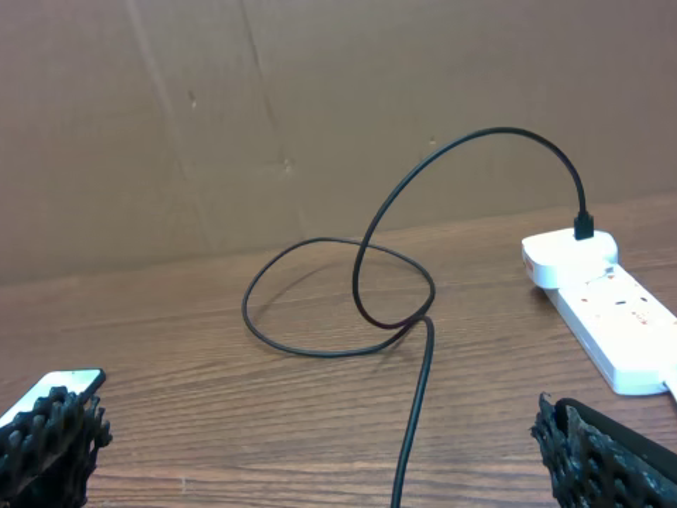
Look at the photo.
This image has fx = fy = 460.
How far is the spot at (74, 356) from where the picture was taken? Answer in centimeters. Its depth is about 50.9 centimeters.
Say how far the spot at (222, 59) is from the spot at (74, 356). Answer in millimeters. I'd say 393 millimeters.
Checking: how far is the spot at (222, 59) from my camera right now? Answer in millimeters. 563 millimeters, roughly.
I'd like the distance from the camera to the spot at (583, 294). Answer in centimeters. Looks like 37.5 centimeters.
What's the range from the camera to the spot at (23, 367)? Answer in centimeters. The spot at (23, 367) sits about 51.1 centimeters away.
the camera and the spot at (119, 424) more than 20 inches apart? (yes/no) No
